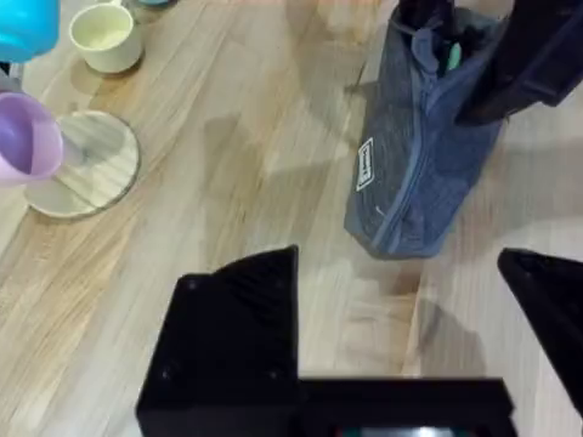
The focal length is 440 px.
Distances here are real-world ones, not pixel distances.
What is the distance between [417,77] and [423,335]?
0.18m

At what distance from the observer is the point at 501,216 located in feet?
1.16

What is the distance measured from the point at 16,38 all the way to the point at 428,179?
250 mm

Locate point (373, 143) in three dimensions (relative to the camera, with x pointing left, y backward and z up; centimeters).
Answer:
(-6.0, -32.4, 5.5)

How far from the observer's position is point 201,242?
0.35 metres

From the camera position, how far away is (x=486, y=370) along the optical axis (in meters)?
0.31

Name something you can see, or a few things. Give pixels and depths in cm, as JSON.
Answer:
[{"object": "wooden stand", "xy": [101, 176], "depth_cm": 36.7}, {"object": "pale cup", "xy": [107, 35], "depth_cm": 41.3}]

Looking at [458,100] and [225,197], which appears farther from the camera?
[225,197]

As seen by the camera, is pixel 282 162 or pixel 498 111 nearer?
pixel 498 111

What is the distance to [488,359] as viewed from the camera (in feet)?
1.02

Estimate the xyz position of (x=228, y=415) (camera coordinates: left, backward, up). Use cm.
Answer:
(1.5, -10.8, -4.8)

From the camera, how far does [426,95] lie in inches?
11.05

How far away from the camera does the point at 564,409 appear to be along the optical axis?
0.30 m

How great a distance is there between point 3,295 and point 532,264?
357 mm

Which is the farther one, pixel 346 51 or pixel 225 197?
pixel 346 51

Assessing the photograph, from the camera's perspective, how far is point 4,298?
337 millimetres

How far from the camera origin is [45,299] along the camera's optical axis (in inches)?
13.23

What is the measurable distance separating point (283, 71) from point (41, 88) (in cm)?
22.3
